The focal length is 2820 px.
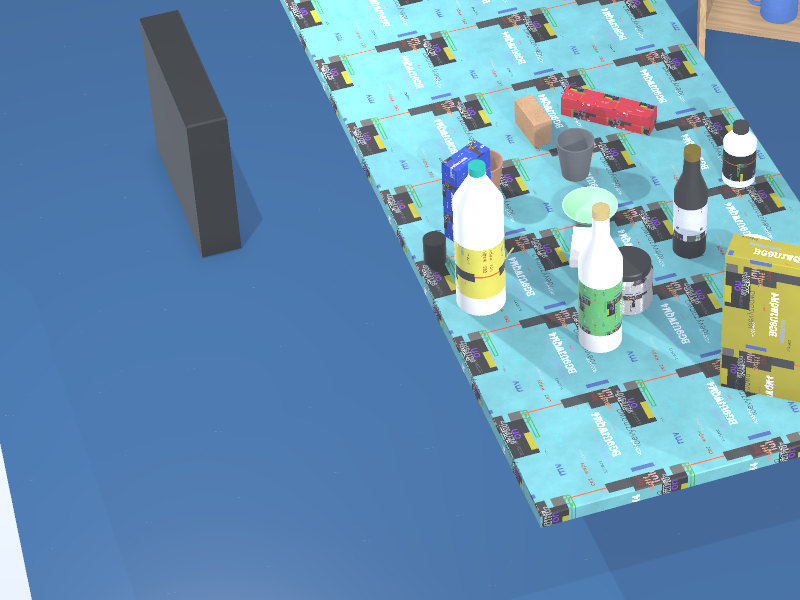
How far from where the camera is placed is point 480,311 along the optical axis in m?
4.97

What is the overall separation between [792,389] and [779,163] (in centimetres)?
178.1

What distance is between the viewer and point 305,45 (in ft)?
18.32

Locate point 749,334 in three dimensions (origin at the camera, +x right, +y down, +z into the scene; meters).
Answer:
(0.585, 0.058, 4.719)

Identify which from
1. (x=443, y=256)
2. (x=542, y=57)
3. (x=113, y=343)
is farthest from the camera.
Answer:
(x=113, y=343)

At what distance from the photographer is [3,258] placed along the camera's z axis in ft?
20.85

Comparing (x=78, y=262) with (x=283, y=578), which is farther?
(x=78, y=262)

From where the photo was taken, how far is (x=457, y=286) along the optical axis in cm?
496.9

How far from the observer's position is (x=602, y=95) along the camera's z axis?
534.6 cm

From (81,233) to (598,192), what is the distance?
5.380ft

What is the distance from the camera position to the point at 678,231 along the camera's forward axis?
198.11 inches

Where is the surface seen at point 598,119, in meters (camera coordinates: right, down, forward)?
(0.376, -0.342, 5.346)

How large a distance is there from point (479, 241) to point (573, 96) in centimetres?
59.7

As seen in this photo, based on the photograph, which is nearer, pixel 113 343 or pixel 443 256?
pixel 443 256

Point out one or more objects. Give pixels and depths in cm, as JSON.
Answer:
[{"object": "bottle", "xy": [600, 286], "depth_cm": 479.0}, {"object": "cylinder", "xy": [434, 249], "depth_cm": 504.6}]

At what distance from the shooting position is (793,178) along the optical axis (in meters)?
6.44

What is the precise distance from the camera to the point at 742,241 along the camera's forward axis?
4640 millimetres

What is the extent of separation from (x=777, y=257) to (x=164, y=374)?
184.9 cm
